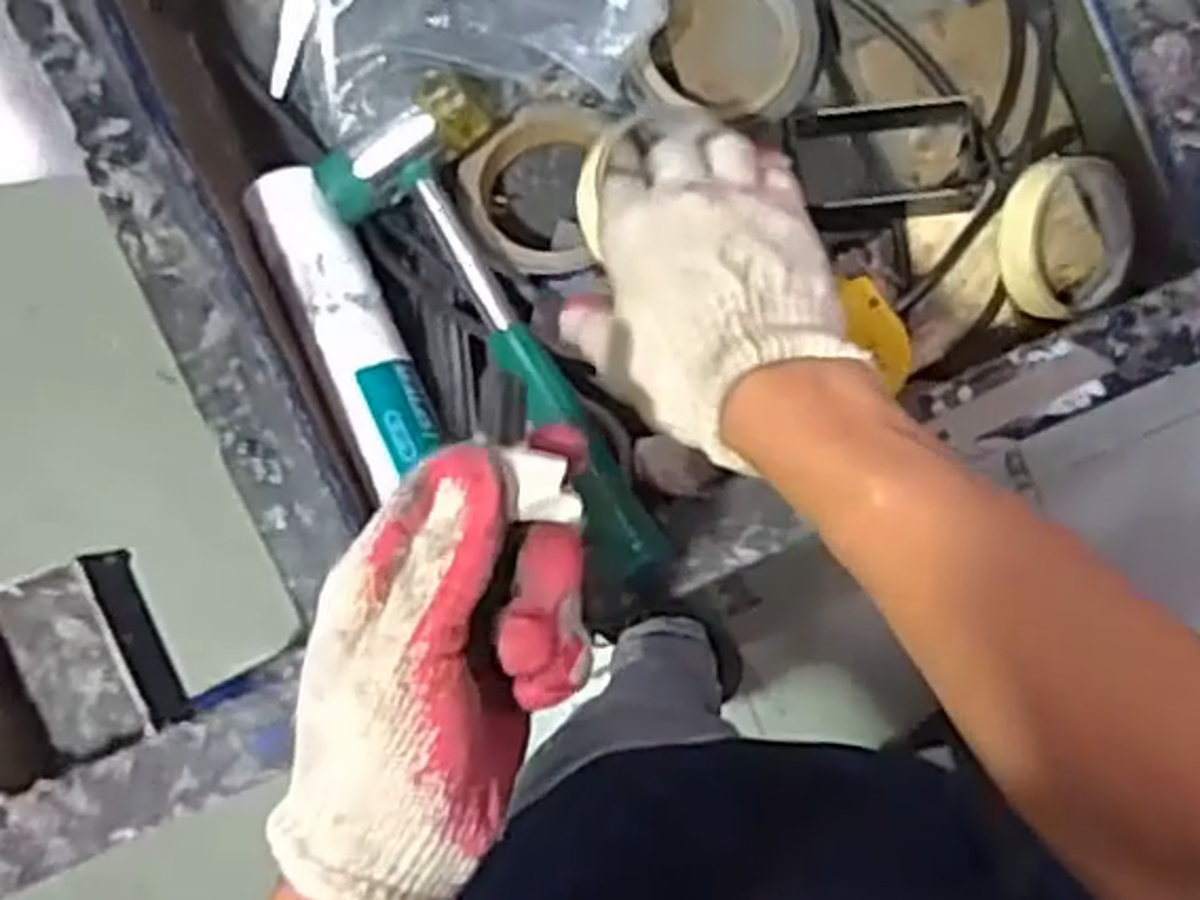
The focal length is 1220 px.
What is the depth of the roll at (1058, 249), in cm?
67.1
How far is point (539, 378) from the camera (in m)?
0.60
